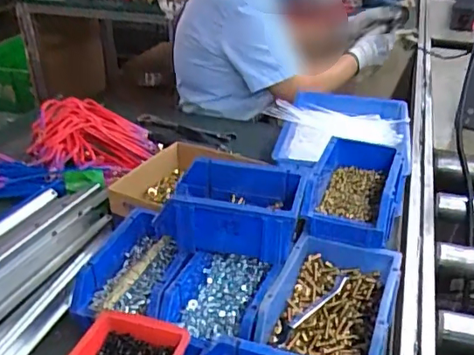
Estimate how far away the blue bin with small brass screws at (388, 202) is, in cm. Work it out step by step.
Opposite edges: (363, 143), (343, 243)
True size ≈ 13.0 cm
Size in pixels = √((363 − 343)² + (243 − 143)²) = 102 px
Focal length ≈ 520 px
Depth = focal length × true size ÷ size in pixels = 520 × 13.0 ÷ 102 = 66.3 cm
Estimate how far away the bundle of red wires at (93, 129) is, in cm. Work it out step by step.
Opposite edges: (29, 145), (157, 150)
True size ≈ 21.6 cm
Size in pixels = √((157 − 29)² + (150 − 145)²) = 128 px
Depth = focal length × true size ÷ size in pixels = 520 × 21.6 ÷ 128 = 87.8 cm
